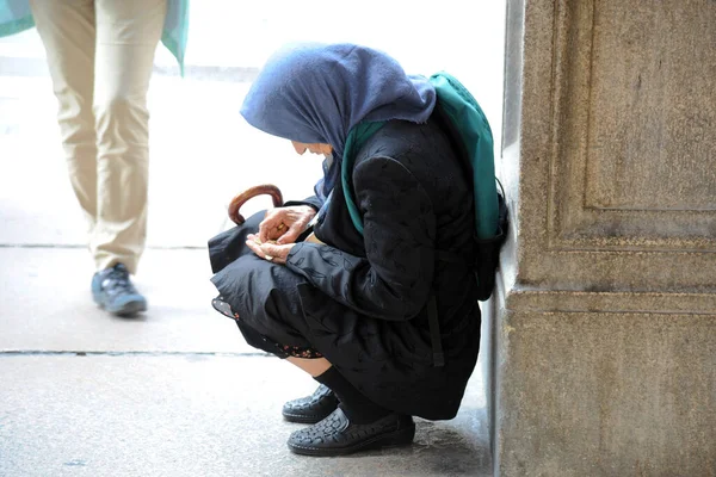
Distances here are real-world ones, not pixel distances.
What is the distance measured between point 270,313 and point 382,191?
46cm

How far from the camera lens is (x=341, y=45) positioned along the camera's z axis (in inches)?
103

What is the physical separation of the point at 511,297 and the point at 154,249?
112 inches

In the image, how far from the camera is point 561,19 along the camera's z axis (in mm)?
2227

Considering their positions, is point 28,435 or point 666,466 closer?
point 666,466

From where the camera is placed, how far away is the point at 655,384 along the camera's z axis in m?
2.40

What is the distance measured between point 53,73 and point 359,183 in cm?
200

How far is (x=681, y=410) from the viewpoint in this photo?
241 centimetres

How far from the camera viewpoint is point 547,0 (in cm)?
222

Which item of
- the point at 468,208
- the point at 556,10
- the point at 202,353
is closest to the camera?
the point at 556,10

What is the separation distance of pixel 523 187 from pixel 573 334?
35cm

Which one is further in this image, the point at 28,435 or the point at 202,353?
the point at 202,353

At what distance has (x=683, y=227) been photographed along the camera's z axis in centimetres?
236

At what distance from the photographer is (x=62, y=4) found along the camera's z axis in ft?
12.8

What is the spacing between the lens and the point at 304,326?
269 centimetres

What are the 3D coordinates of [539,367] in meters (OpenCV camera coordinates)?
(0.42, 0.30, 2.41)

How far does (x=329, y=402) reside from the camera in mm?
3088

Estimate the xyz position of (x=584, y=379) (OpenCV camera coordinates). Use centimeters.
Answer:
(52, 32, 241)

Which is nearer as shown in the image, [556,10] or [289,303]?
[556,10]

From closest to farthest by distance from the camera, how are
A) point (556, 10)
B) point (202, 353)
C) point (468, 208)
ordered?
point (556, 10) < point (468, 208) < point (202, 353)

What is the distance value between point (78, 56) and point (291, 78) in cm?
167

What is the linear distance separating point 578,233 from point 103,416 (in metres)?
1.54

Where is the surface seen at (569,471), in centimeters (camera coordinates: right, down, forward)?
(50, 55, 247)
